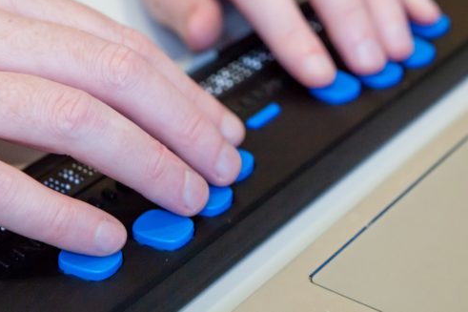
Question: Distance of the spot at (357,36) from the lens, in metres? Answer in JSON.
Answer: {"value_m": 0.454}

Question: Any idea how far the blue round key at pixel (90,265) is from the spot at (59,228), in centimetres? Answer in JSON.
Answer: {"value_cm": 1.4}

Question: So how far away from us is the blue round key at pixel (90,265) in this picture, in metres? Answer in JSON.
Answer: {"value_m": 0.356}

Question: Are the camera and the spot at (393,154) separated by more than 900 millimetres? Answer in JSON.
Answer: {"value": false}

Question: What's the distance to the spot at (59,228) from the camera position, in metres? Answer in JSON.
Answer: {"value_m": 0.358}

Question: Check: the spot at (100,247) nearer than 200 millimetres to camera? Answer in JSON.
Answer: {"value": false}

